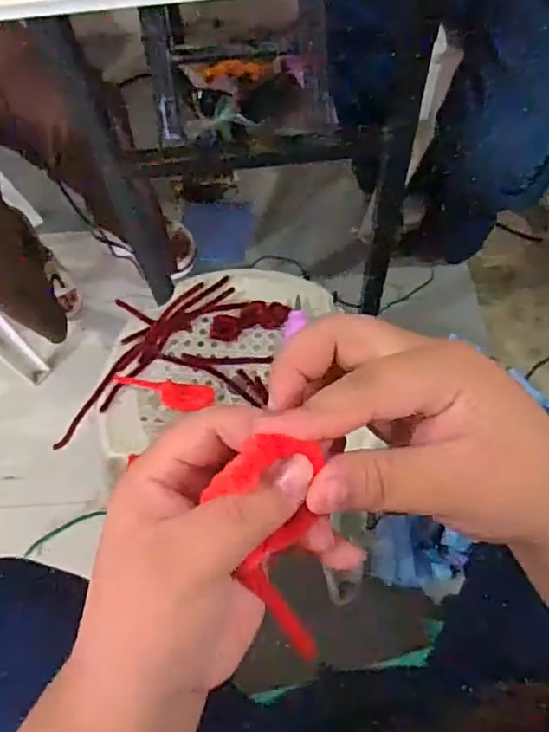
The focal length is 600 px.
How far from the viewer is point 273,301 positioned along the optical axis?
2.189ft

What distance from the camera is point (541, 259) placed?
1.202m

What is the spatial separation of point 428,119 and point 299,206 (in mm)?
332

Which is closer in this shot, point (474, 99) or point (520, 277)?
point (474, 99)

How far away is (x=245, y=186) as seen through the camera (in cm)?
124.9

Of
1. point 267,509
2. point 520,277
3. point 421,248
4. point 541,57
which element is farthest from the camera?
point 520,277

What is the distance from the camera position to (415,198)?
1.079 m

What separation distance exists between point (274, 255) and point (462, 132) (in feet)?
1.418

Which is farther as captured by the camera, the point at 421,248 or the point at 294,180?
the point at 294,180

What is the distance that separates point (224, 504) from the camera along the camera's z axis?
0.643 feet

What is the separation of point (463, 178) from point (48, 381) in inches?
33.52

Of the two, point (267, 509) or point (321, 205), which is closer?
point (267, 509)

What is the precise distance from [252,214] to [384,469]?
43.75 inches

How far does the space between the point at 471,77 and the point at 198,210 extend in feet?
1.898

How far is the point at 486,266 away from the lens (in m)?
1.270

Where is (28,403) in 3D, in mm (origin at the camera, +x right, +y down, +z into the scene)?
(-471, 70, 1133)

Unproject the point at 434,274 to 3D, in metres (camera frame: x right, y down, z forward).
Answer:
(0.297, -0.172, 1.111)

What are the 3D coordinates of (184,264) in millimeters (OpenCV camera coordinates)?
(-180, -201, 1167)

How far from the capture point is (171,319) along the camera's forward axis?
26.42 inches

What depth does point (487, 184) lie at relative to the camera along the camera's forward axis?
103.0 centimetres

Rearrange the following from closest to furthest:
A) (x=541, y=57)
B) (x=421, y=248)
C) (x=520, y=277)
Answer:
(x=541, y=57), (x=421, y=248), (x=520, y=277)

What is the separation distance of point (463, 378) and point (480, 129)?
0.905 m

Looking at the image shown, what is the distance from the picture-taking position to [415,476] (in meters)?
0.210
